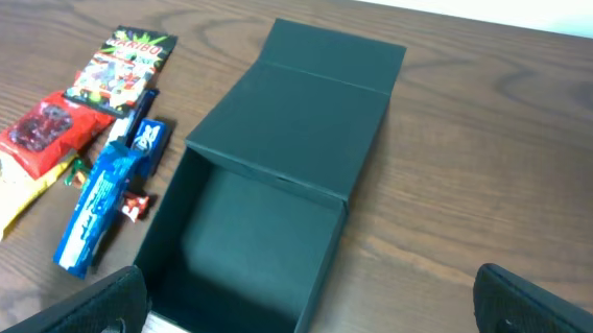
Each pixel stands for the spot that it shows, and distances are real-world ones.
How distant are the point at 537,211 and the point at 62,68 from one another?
0.73m

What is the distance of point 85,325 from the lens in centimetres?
7.4

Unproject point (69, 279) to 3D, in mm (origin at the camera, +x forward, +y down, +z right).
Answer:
(465, 154, -309)

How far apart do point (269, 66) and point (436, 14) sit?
249mm

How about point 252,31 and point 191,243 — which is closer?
point 191,243

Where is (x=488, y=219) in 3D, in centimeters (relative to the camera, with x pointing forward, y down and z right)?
(38.8, 6.2, 22.4)

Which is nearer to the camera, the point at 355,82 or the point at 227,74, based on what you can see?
the point at 355,82

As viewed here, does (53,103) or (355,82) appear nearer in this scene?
(355,82)

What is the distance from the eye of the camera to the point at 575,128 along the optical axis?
0.40 meters

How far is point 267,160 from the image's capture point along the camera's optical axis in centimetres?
37.9

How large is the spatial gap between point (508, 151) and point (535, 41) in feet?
0.53

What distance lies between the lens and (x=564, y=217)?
1.226 ft

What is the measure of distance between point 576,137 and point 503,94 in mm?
96

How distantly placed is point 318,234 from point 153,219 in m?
0.19

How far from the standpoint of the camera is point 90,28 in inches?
22.92

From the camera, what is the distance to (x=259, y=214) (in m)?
0.44

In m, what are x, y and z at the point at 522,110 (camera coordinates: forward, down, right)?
(0.414, -0.071, 0.283)

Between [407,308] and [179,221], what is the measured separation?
29.7 centimetres

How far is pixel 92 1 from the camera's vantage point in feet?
1.97

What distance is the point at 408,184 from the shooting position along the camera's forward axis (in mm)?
416

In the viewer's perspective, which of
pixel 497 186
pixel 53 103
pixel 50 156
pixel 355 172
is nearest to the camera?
pixel 355 172

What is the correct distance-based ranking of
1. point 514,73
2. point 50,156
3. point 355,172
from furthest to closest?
point 50,156, point 514,73, point 355,172

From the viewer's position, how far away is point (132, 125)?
48.9cm
